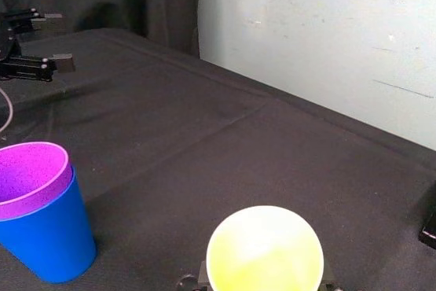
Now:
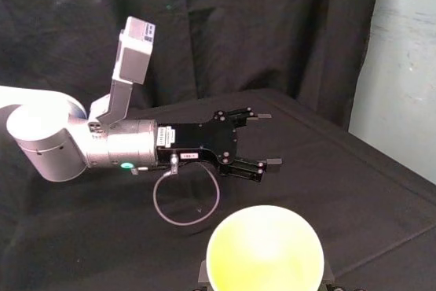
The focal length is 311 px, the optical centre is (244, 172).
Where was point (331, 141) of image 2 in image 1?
[168, 62]
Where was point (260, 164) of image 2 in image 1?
[44, 60]
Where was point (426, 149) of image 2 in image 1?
[274, 71]
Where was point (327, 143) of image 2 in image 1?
[163, 64]
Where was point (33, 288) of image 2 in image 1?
out of view
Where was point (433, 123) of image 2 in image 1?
[273, 44]
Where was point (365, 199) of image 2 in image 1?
[193, 101]
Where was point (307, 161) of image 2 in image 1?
[140, 80]
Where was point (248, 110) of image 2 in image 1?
[32, 11]
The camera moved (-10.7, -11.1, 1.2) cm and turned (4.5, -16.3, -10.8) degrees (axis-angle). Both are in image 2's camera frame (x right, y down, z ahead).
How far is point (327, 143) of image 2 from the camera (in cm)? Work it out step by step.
Match in image 1: (163, 64)
Lens distortion: small
Without the rotation = (163, 64) rotated by (-4.5, 16.3, 10.8) degrees = (272, 88)
Parallax in x = 272 − 327 = -55 px
Pixels from centre = 272 − 244 = 28 px
Depth = (focal length × move right − pixels from centre × move ahead) ÷ parallax = (311 × (-10.7) − 28 × 1.2) ÷ (-55) = (-3327.7 − 33.6) ÷ (-55) = -3361.3 ÷ (-55) = 61.1 cm
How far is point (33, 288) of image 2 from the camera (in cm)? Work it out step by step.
Match in image 1: out of view, so can't triangulate
Depth ≈ 35.0 cm
